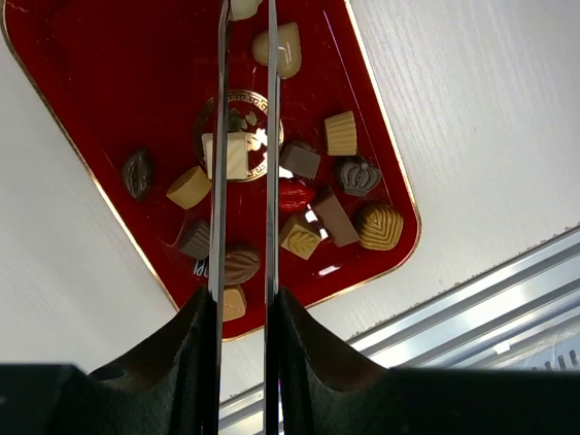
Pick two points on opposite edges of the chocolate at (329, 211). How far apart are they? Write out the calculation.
True span: about 3.6 cm
Opposite edges: (319, 194), (349, 243)
Span in the image = sqrt((349 - 319)^2 + (243 - 194)^2) = 57 px
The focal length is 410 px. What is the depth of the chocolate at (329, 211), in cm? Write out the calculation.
Distance from the camera = focal length * true span / span in the image = 410 * 3.6 / 57 = 25.9 cm
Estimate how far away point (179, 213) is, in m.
0.260
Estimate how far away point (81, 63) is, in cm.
22.5
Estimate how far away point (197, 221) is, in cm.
25.9
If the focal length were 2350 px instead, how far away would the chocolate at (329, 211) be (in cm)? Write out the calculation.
Distance from the camera = focal length * true span / span in the image = 2350 * 3.6 / 57 = 148.4 cm
